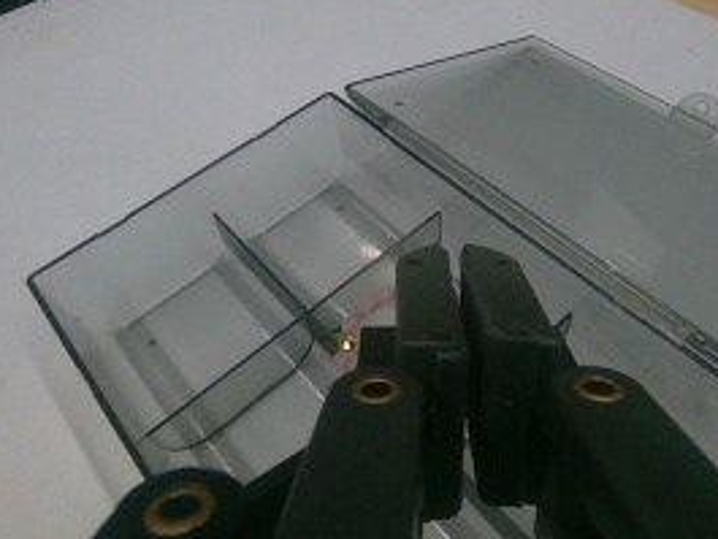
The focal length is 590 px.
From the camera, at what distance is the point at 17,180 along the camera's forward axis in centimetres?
28.7

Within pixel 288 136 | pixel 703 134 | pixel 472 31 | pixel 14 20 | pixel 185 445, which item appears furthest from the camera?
pixel 14 20

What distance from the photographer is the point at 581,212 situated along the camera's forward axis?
0.231 m

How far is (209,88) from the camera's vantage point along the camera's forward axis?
312mm

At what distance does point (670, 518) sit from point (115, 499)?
184 mm

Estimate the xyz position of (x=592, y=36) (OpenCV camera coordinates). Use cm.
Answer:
(12.1, -12.1, 29.7)

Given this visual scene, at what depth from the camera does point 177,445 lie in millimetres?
189

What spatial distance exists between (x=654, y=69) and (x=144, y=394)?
0.879ft

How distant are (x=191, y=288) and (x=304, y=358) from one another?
0.059 metres

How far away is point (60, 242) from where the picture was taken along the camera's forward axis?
0.854 feet

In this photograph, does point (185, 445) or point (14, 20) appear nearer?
point (185, 445)

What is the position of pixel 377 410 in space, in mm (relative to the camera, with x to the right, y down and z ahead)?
(2, 16, 67)

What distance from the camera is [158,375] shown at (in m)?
0.216

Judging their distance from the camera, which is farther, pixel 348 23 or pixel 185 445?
pixel 348 23

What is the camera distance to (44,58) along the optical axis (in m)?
0.346

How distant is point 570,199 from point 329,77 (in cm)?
14.2

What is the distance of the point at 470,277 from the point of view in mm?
91

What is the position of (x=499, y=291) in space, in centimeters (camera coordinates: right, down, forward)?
(2.1, 0.3, 8.6)

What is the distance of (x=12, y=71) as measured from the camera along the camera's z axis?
0.341 m

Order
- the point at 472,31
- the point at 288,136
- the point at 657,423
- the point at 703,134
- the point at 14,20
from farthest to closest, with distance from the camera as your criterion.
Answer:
the point at 14,20 > the point at 472,31 > the point at 703,134 > the point at 288,136 > the point at 657,423

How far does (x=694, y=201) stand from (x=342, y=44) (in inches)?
7.71

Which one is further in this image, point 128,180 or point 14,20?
point 14,20

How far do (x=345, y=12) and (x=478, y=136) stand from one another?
133mm
